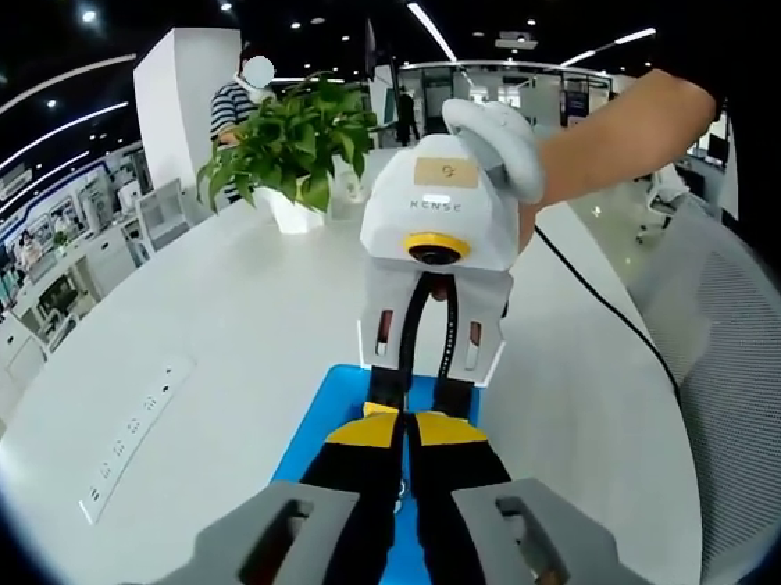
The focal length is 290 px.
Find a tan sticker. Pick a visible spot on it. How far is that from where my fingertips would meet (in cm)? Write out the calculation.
Where the fingertips would meet: pixel (410, 417), depth ≈ 11.6 cm
Tan sticker: pixel (435, 171), depth ≈ 10.8 cm
Forward = object depth − fingertip depth = 10.8 − 11.6 = -0.8 cm
Right of the fingertips ≈ 0.9 cm
Down from the fingertips ≈ -10.0 cm
Total distance = √(forward² + right² + down²) = √((-0.8)² + 0.9² + (-10.0)²) = 10.1 cm
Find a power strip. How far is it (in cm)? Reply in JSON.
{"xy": [177, 370], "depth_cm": 29.8}
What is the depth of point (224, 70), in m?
2.24
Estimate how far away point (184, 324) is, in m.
0.38
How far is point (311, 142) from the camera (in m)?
0.43
